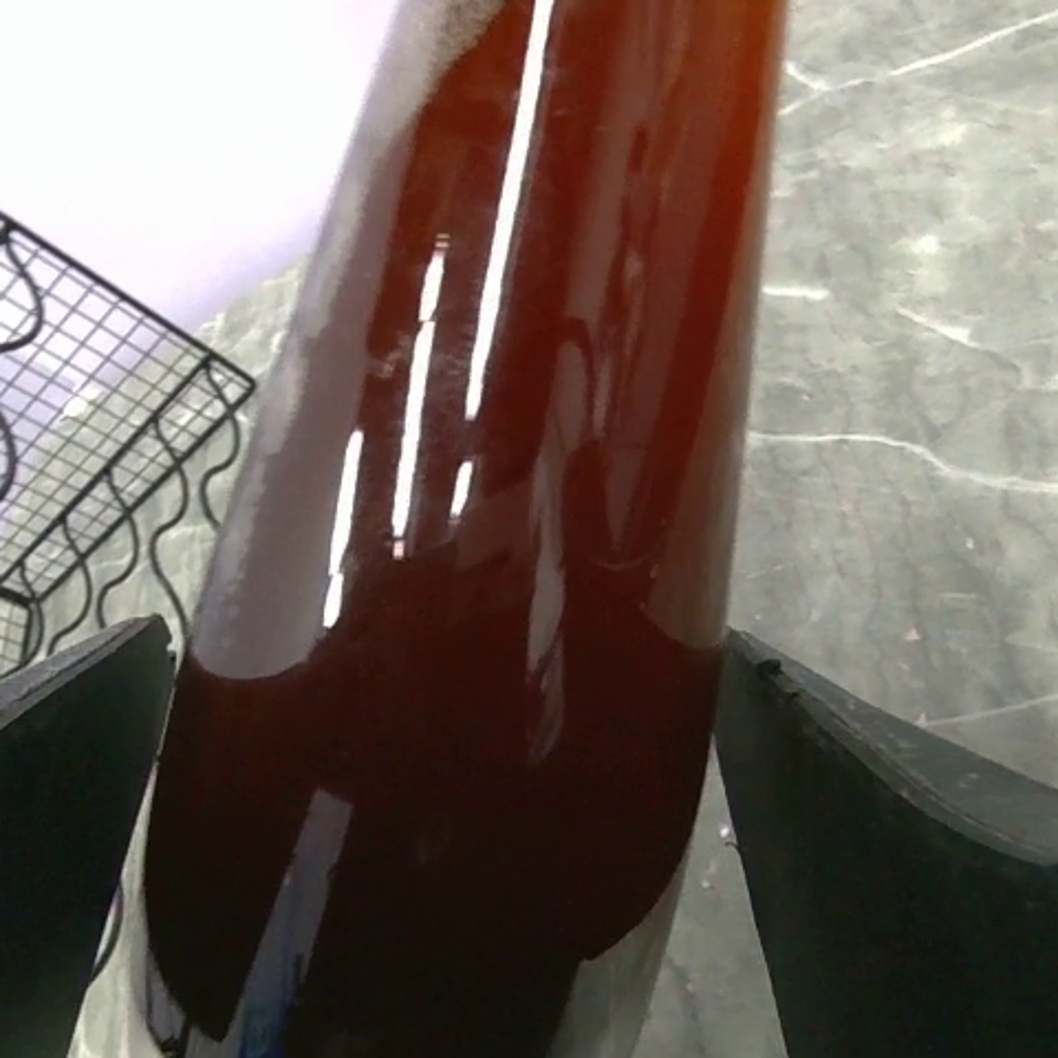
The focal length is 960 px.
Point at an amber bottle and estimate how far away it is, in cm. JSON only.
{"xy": [441, 721], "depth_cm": 10.0}
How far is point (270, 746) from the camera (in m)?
0.10
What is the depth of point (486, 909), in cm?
10.1
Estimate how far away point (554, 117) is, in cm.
10.4
